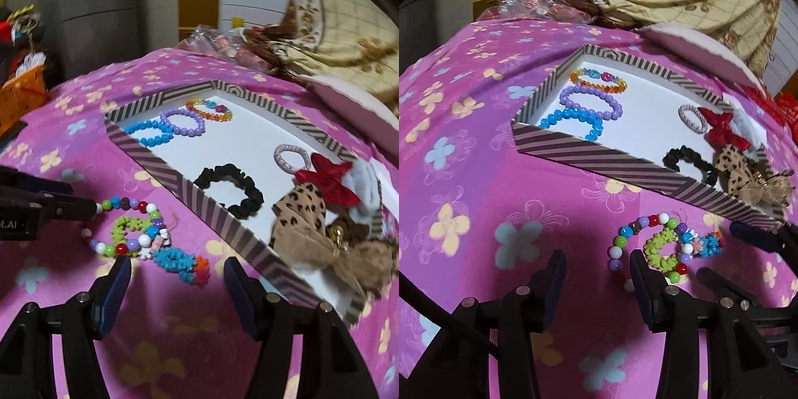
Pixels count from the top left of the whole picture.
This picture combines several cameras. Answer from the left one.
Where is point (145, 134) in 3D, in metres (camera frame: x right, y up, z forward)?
(-0.070, 0.088, 0.238)

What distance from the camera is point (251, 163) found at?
218mm

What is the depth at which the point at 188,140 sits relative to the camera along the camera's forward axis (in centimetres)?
23.5

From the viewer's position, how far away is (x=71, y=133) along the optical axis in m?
0.243

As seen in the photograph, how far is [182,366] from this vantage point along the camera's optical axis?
0.093 meters

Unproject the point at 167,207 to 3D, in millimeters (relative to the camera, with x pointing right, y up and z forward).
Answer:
(-28, -7, 172)

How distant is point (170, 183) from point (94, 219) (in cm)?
7.8

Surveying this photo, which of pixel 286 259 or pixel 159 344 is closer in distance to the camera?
pixel 159 344

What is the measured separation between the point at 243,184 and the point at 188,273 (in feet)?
0.329

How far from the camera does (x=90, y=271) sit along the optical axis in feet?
0.416

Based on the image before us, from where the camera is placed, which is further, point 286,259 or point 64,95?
point 64,95

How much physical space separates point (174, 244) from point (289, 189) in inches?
5.44

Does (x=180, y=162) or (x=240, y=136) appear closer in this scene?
(x=180, y=162)

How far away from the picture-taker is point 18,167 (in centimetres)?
19.4

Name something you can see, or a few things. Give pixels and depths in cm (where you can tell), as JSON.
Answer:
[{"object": "big-bead multicolour bracelet", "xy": [122, 228]}, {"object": "black scrunchie", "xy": [231, 190], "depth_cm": 18.7}, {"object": "orange basket", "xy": [15, 96]}, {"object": "grey hair tie", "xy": [294, 158]}, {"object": "red bow", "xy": [331, 178], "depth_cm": 19.0}, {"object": "white lid", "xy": [372, 115]}]

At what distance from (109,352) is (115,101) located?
37.4 centimetres

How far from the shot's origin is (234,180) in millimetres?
196

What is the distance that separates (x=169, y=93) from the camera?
0.854ft
